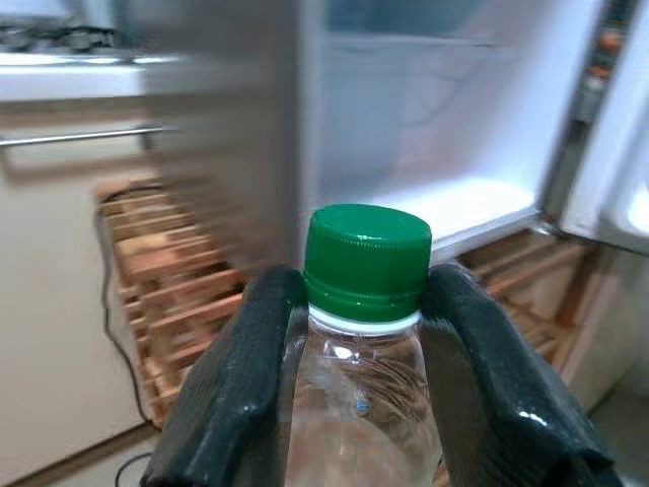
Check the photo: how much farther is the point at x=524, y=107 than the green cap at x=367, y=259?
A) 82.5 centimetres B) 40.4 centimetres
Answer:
B
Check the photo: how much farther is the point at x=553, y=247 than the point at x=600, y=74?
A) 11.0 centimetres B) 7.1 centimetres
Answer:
B
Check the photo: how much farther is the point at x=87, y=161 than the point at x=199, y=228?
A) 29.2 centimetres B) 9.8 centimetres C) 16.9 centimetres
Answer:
B
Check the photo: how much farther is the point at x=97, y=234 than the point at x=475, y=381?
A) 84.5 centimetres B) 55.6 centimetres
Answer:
B
